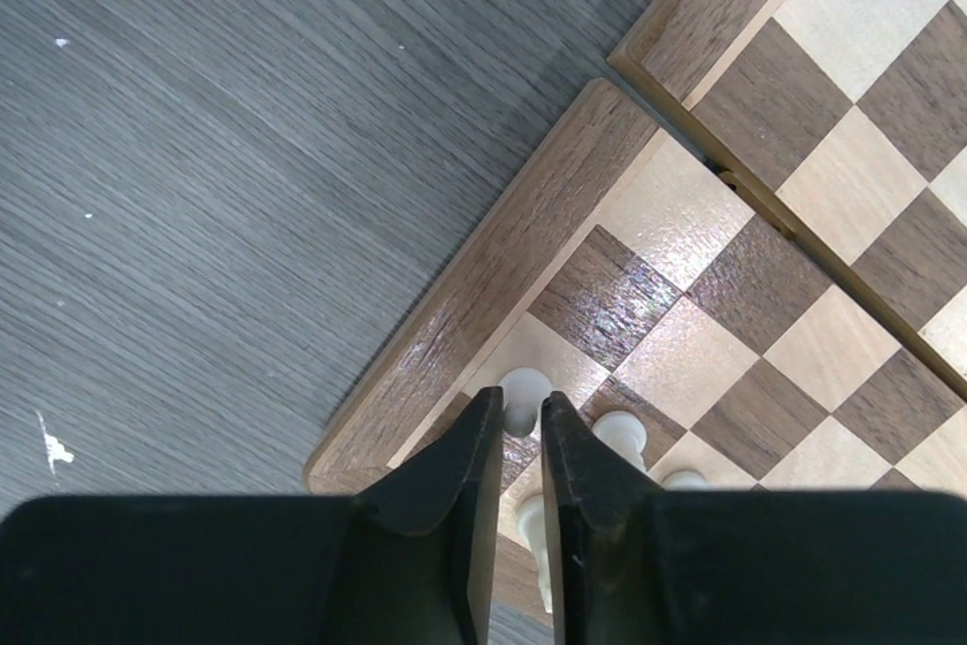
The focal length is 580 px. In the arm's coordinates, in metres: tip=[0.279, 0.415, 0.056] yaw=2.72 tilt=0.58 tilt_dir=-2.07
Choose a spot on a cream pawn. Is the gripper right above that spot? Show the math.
Cream pawn: pixel (525, 384)
Going straight down, the gripper lands at: (517, 392)
Error right in the image ≈ 0.002 m
Error up in the image ≈ 0.001 m
Image right, in the arm's axes = (cos(yaw), sin(yaw)) = (cos(2.72), sin(2.72)) = (-0.912, 0.409)
Image up, in the arm's axes = (-sin(yaw), cos(yaw)) = (-0.409, -0.912)
Move = error right · image right + error up · image up = 0.002 · (-0.912, 0.409) + 0.001 · (-0.409, -0.912) = (-0.002, 0.000) m
Target = tip + move = (0.279, 0.415) + (-0.002, 0.000) = (0.277, 0.415) m
Distance to move = √((-0.002)² + 0.000²) = 0.002 m
Lined up (within 0.02 m)? 0.002 < 0.02, so yes
